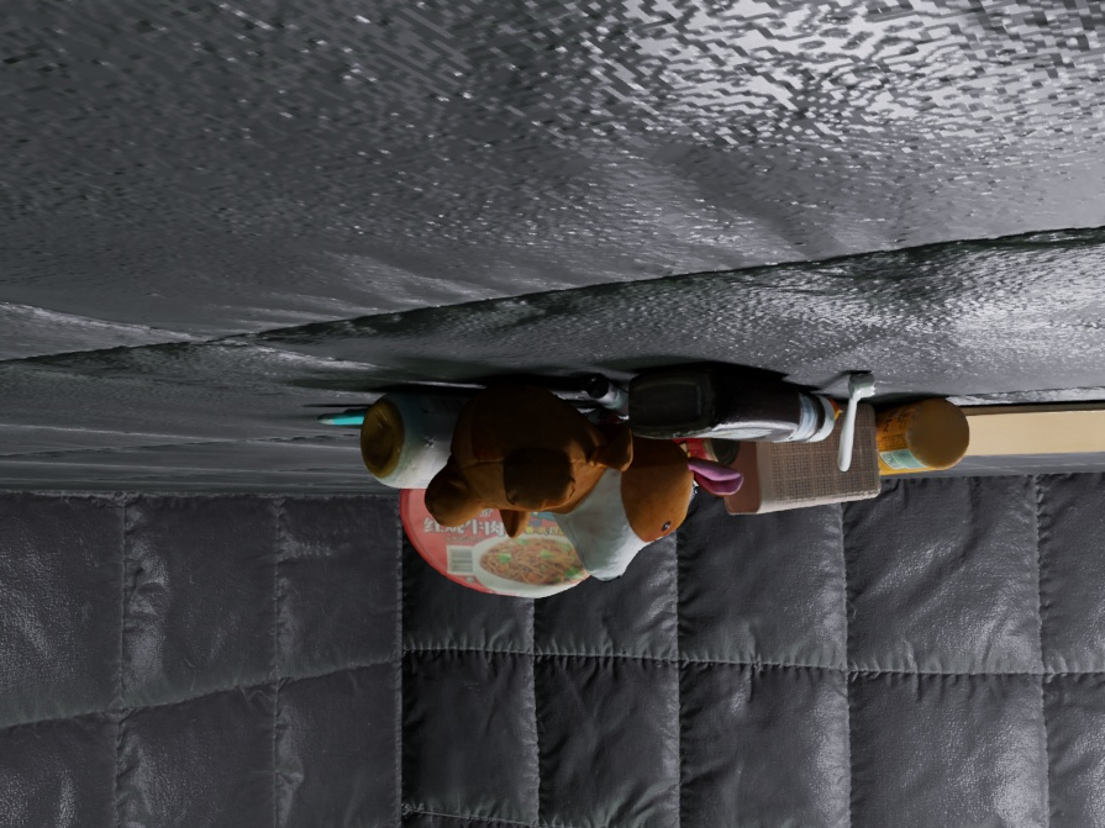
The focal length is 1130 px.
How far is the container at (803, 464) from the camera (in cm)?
93.9
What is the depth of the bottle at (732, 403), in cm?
76.6
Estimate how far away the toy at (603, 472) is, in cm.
78.0
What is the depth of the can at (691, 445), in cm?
91.0
